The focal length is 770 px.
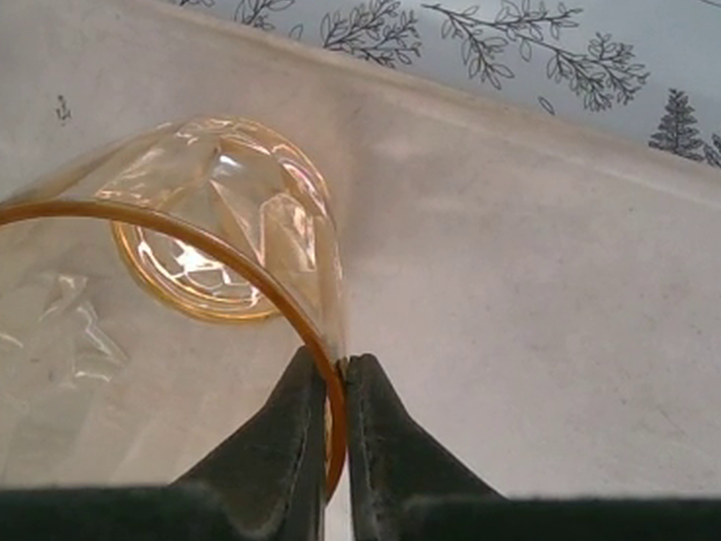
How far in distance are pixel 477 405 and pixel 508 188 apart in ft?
0.201

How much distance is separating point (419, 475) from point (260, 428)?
2.5 cm

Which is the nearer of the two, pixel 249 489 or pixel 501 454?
pixel 249 489

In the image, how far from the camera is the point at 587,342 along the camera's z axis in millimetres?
202

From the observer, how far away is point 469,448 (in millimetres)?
220

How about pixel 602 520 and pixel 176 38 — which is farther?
pixel 176 38

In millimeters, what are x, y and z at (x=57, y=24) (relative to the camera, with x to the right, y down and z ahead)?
(-97, -79, 244)

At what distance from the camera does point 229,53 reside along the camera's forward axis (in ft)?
0.735

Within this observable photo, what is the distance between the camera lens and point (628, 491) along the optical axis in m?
0.205

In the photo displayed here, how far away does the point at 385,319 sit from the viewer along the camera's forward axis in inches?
8.73

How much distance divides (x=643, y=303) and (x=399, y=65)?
0.090m

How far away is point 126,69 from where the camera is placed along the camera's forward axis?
237 millimetres

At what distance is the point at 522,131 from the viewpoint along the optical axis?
0.199 meters

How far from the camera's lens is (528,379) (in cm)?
21.0

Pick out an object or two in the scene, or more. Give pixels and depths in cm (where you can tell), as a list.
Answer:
- tray (600, 311): 20.0 cm
- amber glass (212, 225)

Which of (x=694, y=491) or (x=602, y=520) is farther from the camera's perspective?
(x=694, y=491)

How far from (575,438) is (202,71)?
0.492 ft

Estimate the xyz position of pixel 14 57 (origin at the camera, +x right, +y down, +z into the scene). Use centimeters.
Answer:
(-11.5, -7.1, 25.2)
